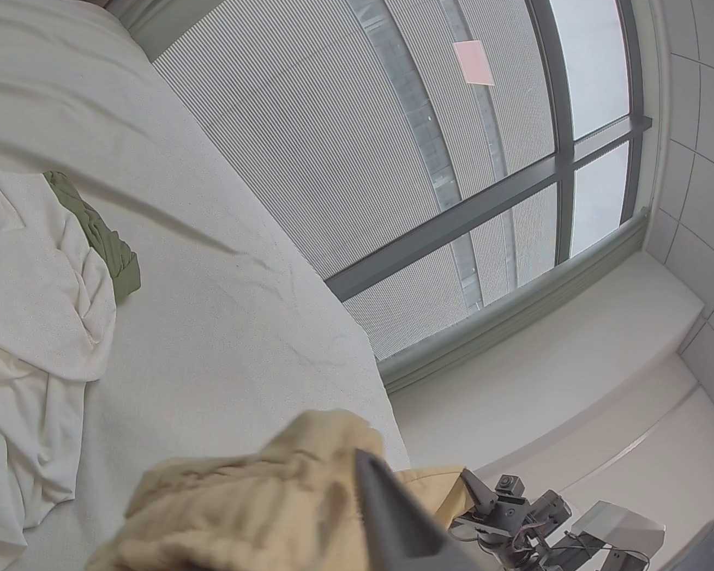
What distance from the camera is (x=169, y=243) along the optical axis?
384 millimetres

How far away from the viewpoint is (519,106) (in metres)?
1.258

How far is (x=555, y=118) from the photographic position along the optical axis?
134.0 centimetres

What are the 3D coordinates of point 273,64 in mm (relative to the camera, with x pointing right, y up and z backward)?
(-288, 843, -884)

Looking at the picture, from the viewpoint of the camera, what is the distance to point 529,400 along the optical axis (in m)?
1.782

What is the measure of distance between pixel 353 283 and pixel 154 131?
117.8 centimetres

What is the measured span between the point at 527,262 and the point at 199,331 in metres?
2.087

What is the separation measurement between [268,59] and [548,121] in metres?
1.507

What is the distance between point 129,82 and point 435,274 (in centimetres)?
161.3

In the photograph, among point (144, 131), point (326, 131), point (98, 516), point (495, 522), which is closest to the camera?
point (98, 516)

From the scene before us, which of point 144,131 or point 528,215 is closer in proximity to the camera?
point 144,131

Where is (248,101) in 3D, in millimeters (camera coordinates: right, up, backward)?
(-398, 724, -935)

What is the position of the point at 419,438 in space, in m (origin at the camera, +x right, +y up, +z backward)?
(0.482, -1.116, -1.895)

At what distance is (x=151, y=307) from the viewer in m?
0.291

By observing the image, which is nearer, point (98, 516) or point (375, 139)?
point (98, 516)

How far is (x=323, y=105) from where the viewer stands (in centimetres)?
104.2

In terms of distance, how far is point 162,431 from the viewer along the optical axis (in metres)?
0.220

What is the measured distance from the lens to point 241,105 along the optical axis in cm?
93.5

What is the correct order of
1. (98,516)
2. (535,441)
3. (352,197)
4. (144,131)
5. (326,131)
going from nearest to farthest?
(98,516), (144,131), (326,131), (352,197), (535,441)

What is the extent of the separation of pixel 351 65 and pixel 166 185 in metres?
0.940

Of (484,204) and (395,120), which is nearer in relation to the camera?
(395,120)

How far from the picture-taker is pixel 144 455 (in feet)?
0.610

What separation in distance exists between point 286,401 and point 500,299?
6.076ft
